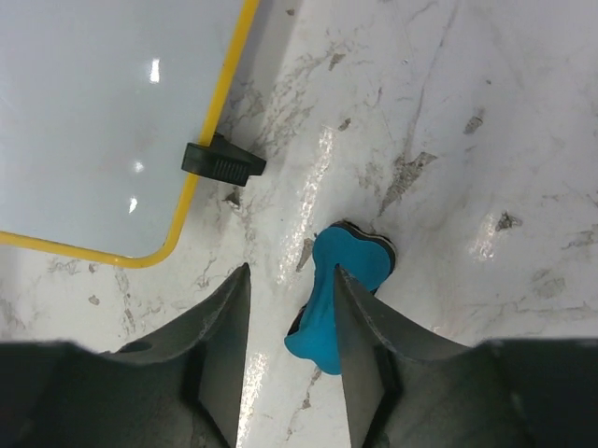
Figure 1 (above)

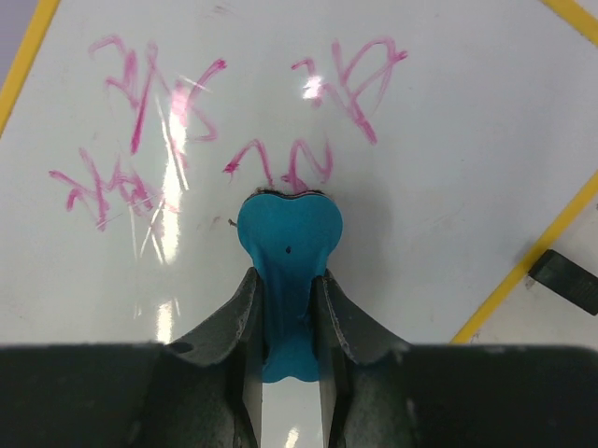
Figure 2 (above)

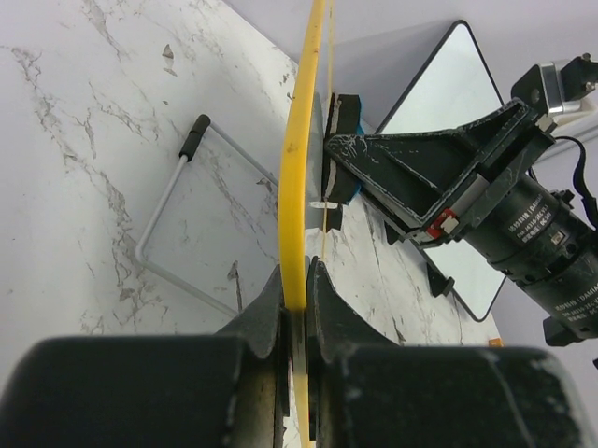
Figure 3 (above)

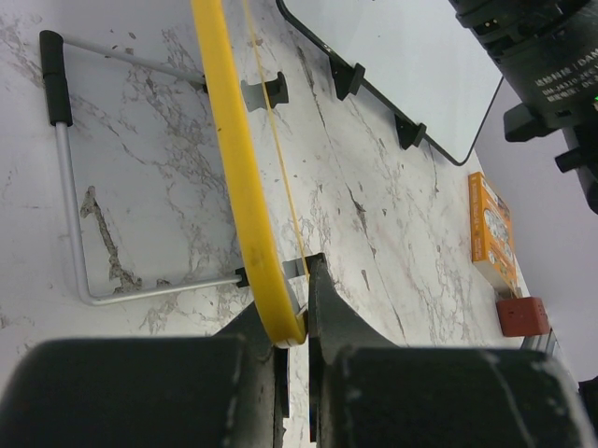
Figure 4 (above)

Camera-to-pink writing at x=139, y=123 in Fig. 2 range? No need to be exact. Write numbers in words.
fourteen centimetres

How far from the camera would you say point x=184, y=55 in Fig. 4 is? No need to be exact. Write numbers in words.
twenty-seven centimetres

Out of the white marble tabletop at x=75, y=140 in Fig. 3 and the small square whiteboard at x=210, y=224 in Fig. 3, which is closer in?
the white marble tabletop

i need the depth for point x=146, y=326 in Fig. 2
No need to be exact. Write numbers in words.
sixteen centimetres

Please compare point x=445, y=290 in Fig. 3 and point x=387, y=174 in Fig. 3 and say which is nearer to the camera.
point x=387, y=174 in Fig. 3

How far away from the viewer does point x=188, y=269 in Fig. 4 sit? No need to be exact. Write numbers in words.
twenty-three centimetres

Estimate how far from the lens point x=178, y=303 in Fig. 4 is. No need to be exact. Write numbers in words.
twenty-two centimetres

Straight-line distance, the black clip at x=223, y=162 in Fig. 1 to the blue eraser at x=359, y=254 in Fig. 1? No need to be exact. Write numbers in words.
eight centimetres

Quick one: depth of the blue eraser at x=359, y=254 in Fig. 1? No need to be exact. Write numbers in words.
seventeen centimetres

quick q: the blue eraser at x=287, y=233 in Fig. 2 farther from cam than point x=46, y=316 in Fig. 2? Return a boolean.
false

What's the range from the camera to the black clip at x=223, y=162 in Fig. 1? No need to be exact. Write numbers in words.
seventeen centimetres

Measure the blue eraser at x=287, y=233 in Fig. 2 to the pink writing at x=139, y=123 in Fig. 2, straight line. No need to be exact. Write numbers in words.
seven centimetres

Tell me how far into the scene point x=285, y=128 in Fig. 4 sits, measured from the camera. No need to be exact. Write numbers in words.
thirty-four centimetres

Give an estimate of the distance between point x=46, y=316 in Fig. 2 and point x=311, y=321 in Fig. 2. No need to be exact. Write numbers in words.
twelve centimetres

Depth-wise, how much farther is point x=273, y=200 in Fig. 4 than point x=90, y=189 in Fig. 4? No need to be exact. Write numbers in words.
ten centimetres

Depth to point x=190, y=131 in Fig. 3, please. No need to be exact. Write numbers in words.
twenty-nine centimetres

